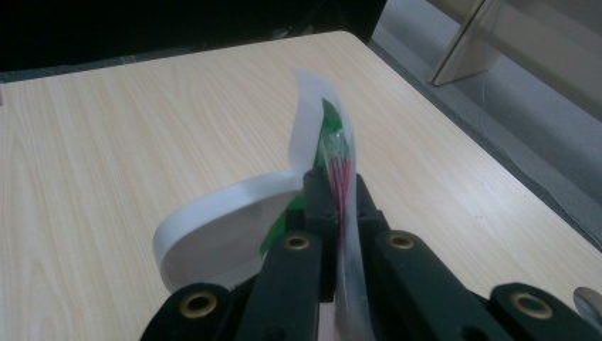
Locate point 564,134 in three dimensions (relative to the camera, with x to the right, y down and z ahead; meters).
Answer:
(1.449, -0.199, 1.681)

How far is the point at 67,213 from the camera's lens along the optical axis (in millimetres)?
279

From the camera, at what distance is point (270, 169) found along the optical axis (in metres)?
0.35

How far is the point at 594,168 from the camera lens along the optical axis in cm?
154.8

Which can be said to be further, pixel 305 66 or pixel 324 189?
pixel 305 66

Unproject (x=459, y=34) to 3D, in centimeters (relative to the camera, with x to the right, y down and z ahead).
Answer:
(76.4, -65.2, 147.4)

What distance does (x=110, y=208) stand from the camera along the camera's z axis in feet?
0.95

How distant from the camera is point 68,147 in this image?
0.32m

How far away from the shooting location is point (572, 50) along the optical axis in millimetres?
1194

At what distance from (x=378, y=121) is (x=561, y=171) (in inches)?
61.74

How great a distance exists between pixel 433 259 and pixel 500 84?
7.350 ft

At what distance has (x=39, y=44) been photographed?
56.1 centimetres

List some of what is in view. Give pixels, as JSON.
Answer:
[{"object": "thin film seal", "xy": [340, 166]}]

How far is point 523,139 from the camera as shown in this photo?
5.192ft

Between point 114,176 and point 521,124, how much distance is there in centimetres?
196.1

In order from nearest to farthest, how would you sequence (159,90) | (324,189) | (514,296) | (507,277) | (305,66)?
(514,296) < (324,189) < (507,277) < (159,90) < (305,66)

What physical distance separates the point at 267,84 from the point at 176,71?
12.5 centimetres

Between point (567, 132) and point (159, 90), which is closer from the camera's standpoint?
point (159, 90)
